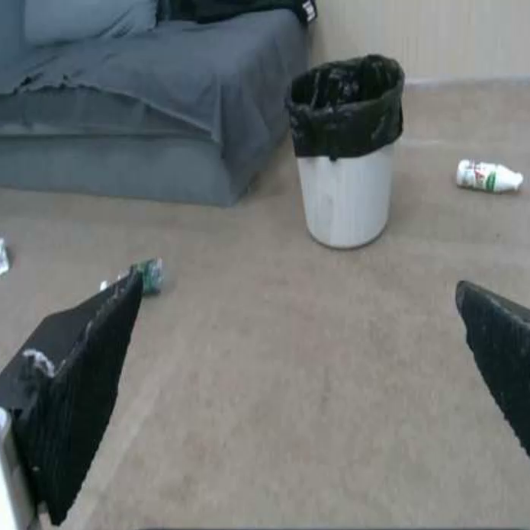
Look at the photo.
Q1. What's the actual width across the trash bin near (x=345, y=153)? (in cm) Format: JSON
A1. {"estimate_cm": 19.7}

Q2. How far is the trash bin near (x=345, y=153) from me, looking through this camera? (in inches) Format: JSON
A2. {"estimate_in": 29.2}

